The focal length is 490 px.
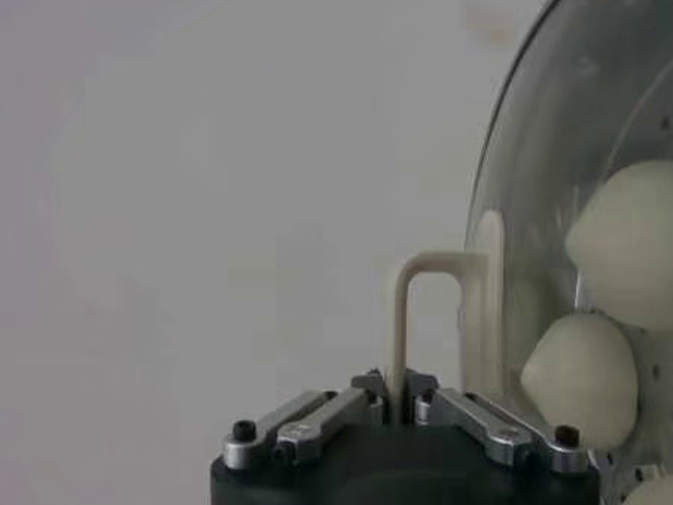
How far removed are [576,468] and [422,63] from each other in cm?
50.1

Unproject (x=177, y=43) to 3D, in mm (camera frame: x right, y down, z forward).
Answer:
(-179, -236, 570)

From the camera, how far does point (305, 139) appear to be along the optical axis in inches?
21.63

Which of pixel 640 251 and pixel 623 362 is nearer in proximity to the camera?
pixel 640 251

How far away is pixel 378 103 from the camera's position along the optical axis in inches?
21.70

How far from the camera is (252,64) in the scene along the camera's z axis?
564 millimetres

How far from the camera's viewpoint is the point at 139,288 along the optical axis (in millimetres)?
530

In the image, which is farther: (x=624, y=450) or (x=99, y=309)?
(x=99, y=309)

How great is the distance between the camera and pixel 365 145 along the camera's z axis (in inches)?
21.47

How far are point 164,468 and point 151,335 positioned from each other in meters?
0.13

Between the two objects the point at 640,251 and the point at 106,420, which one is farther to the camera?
the point at 106,420

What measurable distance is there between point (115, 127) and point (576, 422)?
0.53 meters

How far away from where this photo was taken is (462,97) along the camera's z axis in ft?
1.79

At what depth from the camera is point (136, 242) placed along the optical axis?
0.54 m

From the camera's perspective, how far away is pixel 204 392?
51.0cm

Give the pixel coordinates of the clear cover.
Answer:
[527,161]

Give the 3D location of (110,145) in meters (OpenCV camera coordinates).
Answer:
(-0.245, -0.117, 0.554)

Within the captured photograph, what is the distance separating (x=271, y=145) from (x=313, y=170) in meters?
0.06
